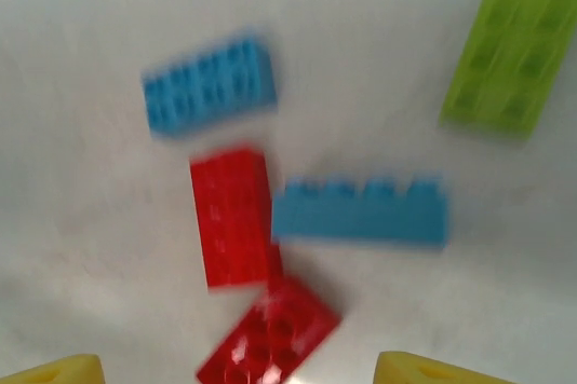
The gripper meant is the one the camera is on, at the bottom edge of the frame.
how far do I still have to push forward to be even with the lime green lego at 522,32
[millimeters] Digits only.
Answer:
97
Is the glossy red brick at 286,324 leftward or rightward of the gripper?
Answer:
right
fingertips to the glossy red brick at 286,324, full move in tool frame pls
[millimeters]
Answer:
22 to the right, 48 down, 72 forward
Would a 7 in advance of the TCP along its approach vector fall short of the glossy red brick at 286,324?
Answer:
no
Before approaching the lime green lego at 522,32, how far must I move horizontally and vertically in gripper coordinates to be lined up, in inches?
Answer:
4.0 to the right, 2.5 up
